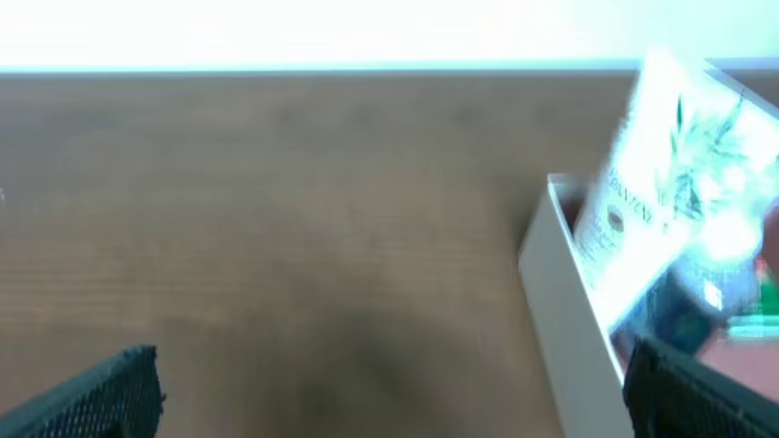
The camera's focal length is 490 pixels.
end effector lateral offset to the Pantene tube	14.3 cm to the right.
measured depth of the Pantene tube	21.8 cm.
